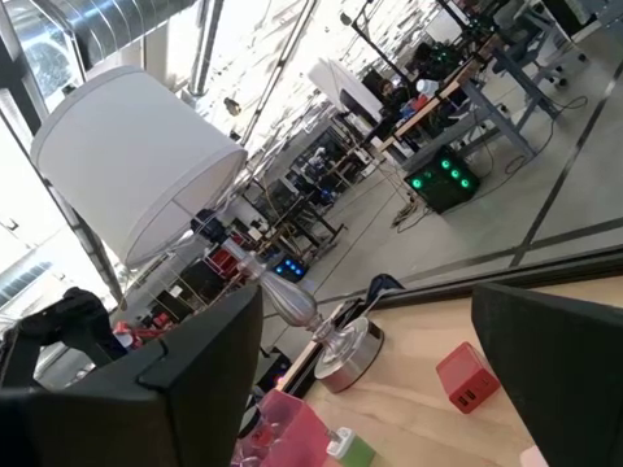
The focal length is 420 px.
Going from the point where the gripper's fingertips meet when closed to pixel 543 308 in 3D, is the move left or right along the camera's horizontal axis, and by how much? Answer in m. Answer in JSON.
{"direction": "right", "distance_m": 0.028}

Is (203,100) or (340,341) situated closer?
(340,341)

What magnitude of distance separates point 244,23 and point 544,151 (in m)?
3.004

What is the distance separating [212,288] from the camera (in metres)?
4.653

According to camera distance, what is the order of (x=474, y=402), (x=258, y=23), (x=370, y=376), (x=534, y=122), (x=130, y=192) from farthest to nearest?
(x=258, y=23) > (x=534, y=122) > (x=370, y=376) > (x=130, y=192) > (x=474, y=402)

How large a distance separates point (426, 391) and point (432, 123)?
3.187 m

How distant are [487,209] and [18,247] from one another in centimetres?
459.2

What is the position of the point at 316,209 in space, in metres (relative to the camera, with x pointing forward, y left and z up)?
(5.245, -0.064, 0.299)

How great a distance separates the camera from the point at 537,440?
80 millimetres

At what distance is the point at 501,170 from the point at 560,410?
356.7cm

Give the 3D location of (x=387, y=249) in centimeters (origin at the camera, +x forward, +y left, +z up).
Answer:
(410.0, -74.7, -15.8)

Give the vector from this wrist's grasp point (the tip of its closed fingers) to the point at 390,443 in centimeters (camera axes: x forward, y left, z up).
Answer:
(34.5, -6.9, -21.0)

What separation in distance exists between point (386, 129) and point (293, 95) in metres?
1.859

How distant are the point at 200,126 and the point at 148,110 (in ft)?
0.231

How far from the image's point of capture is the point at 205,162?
57.2 centimetres

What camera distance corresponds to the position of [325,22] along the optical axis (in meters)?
4.570

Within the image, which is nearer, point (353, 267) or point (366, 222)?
point (353, 267)

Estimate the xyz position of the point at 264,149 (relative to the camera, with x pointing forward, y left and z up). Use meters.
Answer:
(4.929, 0.542, 0.972)

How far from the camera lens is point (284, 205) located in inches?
201.83

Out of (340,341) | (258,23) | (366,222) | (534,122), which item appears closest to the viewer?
(340,341)

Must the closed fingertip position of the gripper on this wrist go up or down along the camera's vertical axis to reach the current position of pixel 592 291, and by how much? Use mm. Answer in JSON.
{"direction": "down", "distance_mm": 35}

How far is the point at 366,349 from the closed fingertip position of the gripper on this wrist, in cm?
56.1

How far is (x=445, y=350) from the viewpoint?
499 mm

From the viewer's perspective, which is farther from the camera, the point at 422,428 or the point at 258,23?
the point at 258,23

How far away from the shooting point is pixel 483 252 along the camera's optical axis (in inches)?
100.63

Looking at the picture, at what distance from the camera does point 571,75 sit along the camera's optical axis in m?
3.571

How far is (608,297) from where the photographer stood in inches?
13.84
